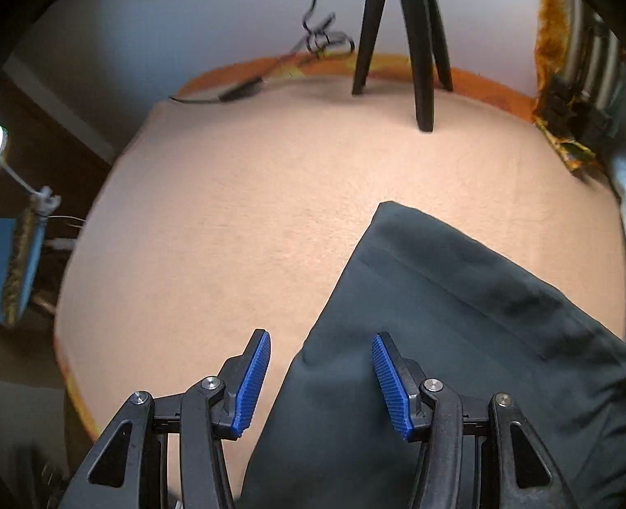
Operator: How far is the spot at pixel (x=459, y=312) from where the picture was taken? No need to be exact. Tell me briefly.
Robot: 12 cm, roughly.
Operator: Which one is less deep in the scene, the spot at pixel (x=453, y=340) or the spot at pixel (x=249, y=260)? Tell me briefly.
Robot: The spot at pixel (x=453, y=340) is nearer the lens.
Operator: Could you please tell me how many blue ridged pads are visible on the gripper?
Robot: Two blue pads
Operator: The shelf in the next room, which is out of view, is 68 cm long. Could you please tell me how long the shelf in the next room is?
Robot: The shelf in the next room is 68 cm long.
Operator: How much further away from here is the spot at pixel (x=405, y=156) than the spot at pixel (x=378, y=432)? No need to be exact. Tell me briefly.
Robot: About 7 cm further away.
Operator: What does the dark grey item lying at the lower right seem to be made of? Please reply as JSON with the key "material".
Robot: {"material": "fabric"}
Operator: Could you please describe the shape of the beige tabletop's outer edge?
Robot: Rounded, curved
